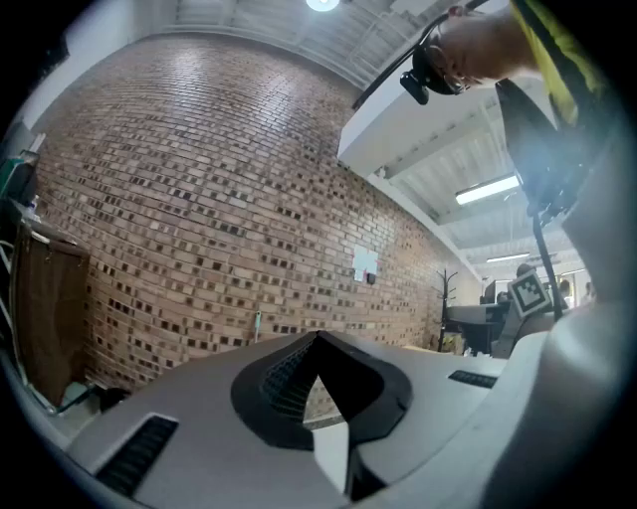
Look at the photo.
Is point (358, 312) or is point (250, 198) the farther one from the camera?
Point (358, 312), by depth.
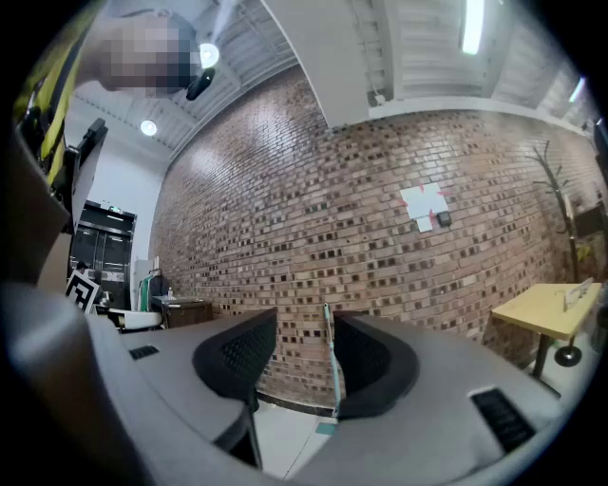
Is point (280, 323) or is point (206, 160) the farther one from the camera?
Point (206, 160), by depth.
